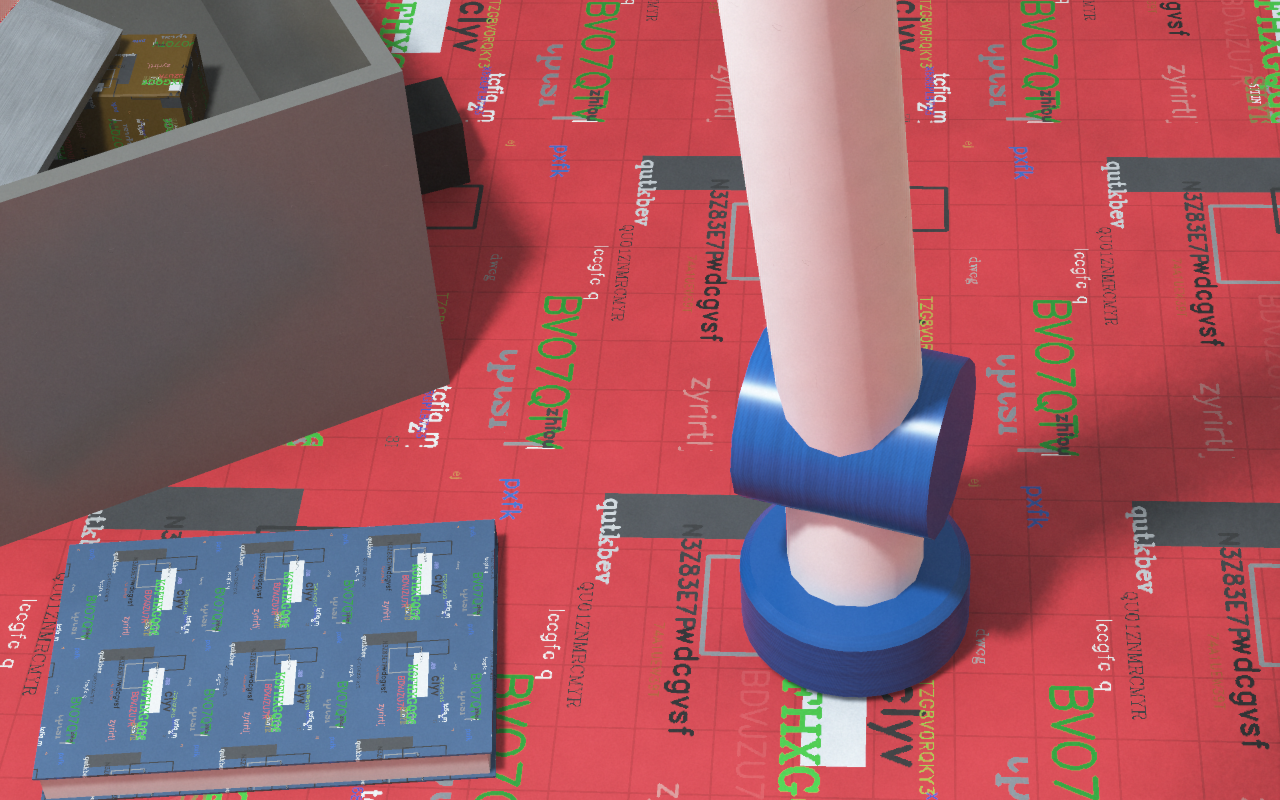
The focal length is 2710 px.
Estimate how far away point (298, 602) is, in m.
1.057
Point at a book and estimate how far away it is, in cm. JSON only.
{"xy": [273, 662], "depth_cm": 103.6}
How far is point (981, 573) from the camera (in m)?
1.068
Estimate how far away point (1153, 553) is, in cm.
107.0
